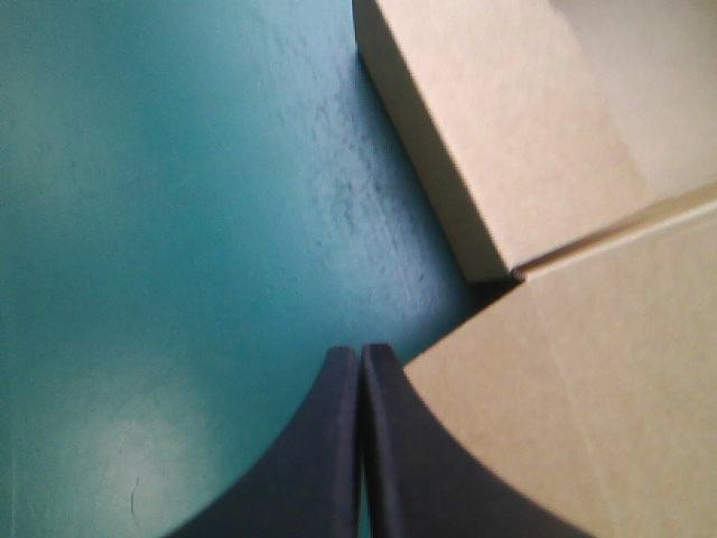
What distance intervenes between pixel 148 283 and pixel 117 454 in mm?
104

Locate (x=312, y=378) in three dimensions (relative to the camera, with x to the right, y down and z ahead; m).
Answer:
(-0.026, 0.084, 0.341)

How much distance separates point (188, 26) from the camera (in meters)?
0.38

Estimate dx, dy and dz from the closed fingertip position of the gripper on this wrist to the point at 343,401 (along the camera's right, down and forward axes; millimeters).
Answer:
(-3, -5, -28)

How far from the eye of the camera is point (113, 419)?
339 millimetres

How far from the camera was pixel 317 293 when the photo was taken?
34.9 cm

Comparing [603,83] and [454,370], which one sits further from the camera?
[603,83]

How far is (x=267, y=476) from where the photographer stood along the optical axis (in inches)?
2.83

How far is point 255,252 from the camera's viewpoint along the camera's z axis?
1.162 feet

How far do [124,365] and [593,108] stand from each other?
0.30 meters

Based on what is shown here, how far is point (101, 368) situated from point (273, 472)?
1.022ft

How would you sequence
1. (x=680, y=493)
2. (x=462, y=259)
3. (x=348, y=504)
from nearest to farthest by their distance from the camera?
(x=348, y=504)
(x=680, y=493)
(x=462, y=259)

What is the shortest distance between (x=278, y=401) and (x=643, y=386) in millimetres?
200

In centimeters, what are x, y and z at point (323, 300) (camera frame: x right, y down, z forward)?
(-2.0, 3.8, 34.8)

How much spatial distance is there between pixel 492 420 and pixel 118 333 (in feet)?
0.76

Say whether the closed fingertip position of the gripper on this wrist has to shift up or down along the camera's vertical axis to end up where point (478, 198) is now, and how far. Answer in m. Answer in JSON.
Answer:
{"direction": "up", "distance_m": 0.051}

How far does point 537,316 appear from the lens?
0.25 m

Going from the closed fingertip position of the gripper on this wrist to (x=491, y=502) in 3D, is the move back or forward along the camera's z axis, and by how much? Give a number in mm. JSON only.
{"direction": "back", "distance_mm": 56}

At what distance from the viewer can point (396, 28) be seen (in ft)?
0.88

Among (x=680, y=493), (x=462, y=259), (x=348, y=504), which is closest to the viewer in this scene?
(x=348, y=504)

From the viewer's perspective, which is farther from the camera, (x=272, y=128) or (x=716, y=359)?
(x=272, y=128)

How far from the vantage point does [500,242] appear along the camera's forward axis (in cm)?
25.2

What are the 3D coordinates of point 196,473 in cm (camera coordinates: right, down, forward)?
(-9.4, 13.9, 33.4)

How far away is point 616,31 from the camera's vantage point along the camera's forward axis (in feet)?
1.23

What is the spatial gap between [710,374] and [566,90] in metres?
0.14

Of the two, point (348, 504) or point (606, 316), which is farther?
point (606, 316)

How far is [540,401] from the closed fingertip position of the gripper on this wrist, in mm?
151
